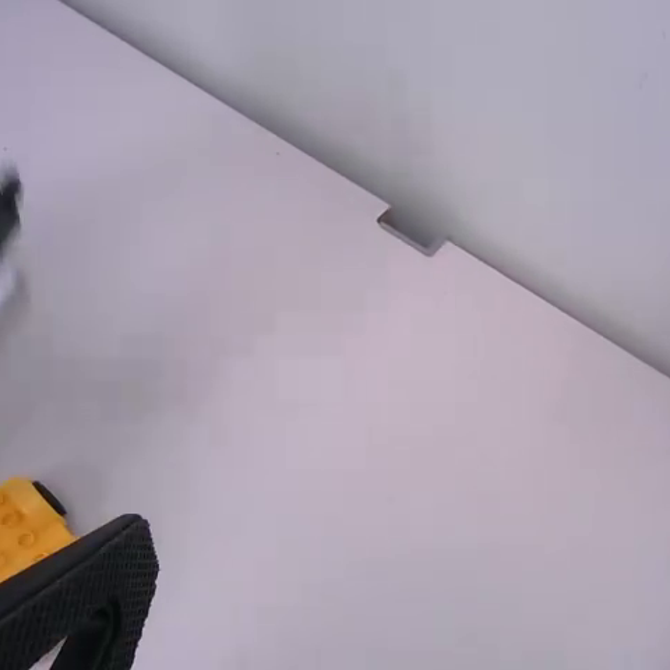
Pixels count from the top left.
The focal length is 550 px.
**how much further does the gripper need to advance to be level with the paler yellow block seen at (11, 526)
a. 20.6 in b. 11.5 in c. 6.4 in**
c

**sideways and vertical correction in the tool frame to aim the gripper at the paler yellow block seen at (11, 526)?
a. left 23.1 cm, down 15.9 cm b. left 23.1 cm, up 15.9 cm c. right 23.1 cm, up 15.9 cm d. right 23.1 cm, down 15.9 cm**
a

